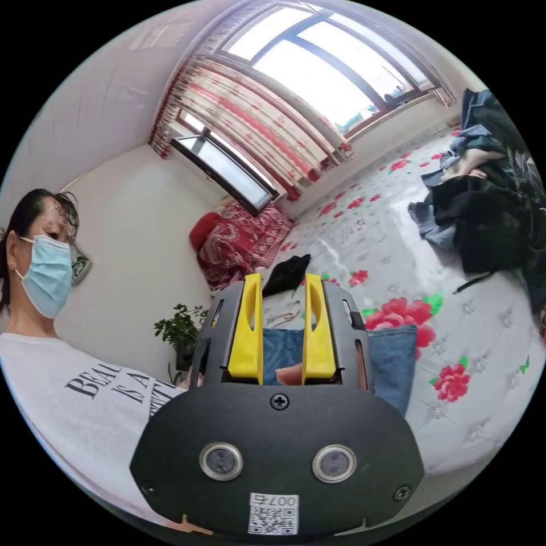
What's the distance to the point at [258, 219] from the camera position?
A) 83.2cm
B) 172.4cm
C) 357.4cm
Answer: B)
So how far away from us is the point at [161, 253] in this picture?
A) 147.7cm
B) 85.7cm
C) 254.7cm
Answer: A)
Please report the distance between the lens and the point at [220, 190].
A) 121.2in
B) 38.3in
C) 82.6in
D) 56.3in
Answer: C)
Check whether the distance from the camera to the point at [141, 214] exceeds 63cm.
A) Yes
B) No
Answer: A)
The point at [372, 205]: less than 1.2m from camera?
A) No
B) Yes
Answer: B)
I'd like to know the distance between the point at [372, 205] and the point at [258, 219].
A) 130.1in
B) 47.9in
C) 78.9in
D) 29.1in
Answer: B)
